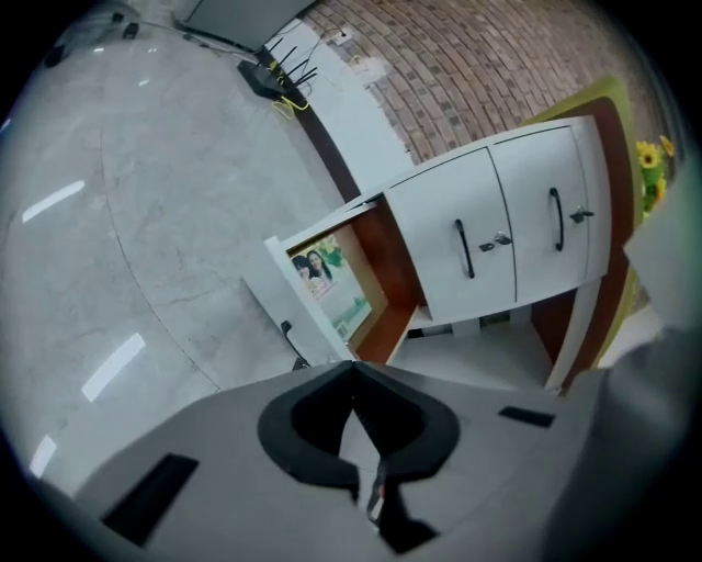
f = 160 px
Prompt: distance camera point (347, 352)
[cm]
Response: around 17.0 cm

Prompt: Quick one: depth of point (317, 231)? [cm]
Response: around 23.1 cm

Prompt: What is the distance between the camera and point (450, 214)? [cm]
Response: around 24.4 cm

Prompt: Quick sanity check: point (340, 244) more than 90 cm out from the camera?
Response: no

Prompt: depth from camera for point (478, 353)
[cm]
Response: around 66.1 cm

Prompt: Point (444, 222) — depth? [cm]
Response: around 25.4 cm

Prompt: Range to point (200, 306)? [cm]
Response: around 21.7 cm

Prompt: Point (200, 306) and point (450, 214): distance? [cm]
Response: around 44.3 cm

